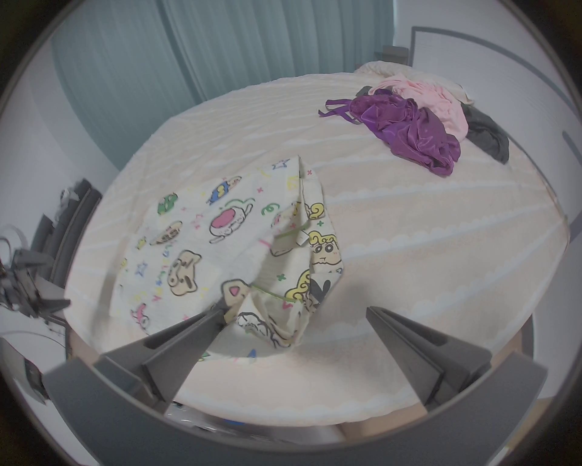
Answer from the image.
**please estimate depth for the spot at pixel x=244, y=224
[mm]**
Somewhere near 165 mm.

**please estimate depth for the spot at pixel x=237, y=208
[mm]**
Somewhere near 175 mm.

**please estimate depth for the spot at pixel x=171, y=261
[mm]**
Somewhere near 149 mm.

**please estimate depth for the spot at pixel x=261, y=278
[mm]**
Somewhere near 135 mm.

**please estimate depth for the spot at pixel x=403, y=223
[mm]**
Somewhere near 167 mm.

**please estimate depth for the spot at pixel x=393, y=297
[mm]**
Somewhere near 129 mm.

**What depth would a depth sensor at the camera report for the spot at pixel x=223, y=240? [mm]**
It's roughly 156 mm from the lens.

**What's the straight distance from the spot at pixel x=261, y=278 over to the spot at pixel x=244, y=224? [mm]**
roughly 62 mm

